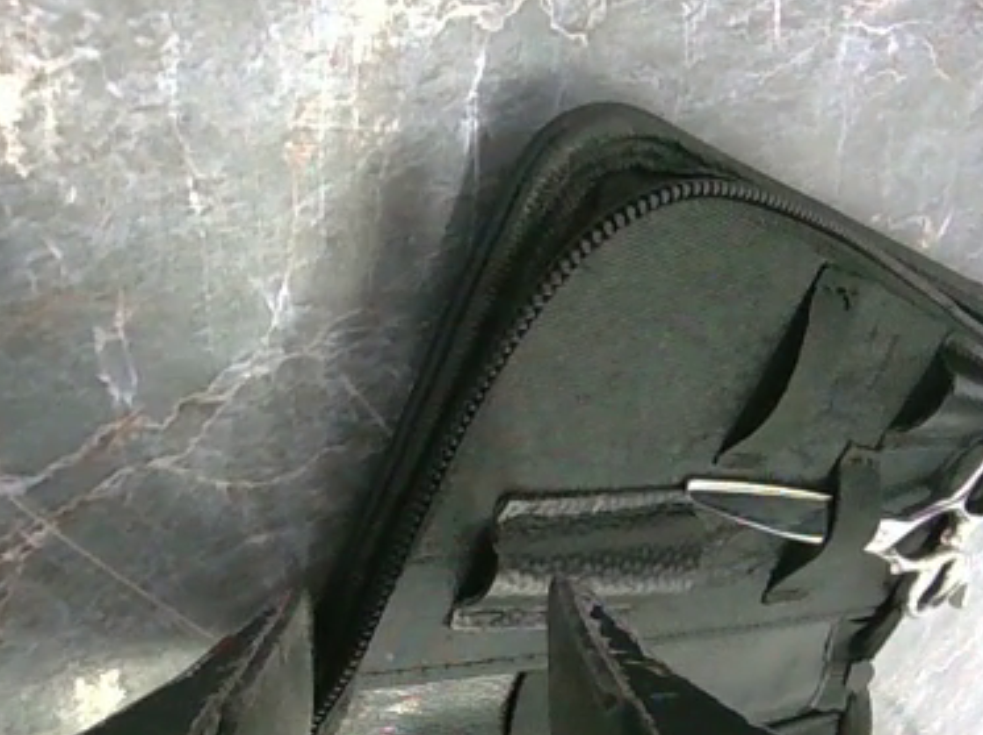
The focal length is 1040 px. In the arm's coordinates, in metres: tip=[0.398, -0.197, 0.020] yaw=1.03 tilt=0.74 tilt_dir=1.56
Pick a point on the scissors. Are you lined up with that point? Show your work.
Scissors: at (794, 515)
Spot straight below the gripper: (399, 581)
Error right in the image ≈ 0.105 m
Error up in the image ≈ -0.031 m, ignoring height (the point only appears above the landing spot because of the viewpoint)
Image right, in the arm's axes = (cos(yaw), sin(yaw)) = (cos(1.03), sin(1.03)) = (0.515, 0.857)
Image up, in the arm's axes = (-sin(yaw), cos(yaw)) = (-0.857, 0.515)
Move = error right · image right + error up · image up = 0.105 · (0.515, 0.857) + (-0.031) · (-0.857, 0.515) = (0.081, 0.074) m
Goal = tip + move = (0.398, -0.197) + (0.081, 0.074) = (0.479, -0.123) m
Distance to move = √(0.081² + 0.074²) = 0.110 m
Lined up (within 0.02 m)? 0.110 ≥ 0.02, so no
